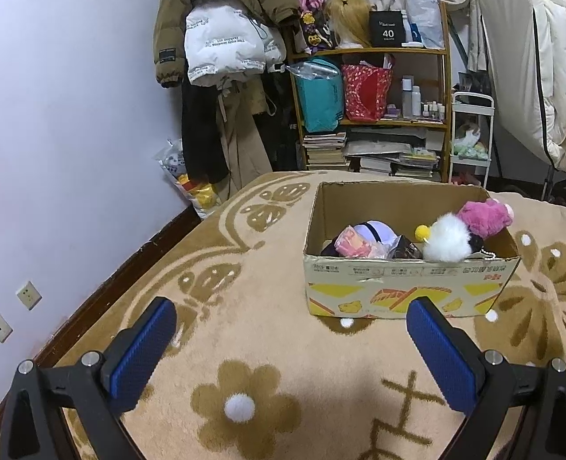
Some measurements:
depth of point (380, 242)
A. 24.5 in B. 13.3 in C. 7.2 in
B
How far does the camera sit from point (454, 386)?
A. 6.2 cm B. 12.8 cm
A
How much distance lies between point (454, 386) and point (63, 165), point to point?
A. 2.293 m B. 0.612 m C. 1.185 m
C
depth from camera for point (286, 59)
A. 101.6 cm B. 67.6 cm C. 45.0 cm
A
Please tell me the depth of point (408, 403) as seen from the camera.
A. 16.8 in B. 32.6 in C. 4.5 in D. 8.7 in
D
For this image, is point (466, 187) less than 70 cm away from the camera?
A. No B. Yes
B
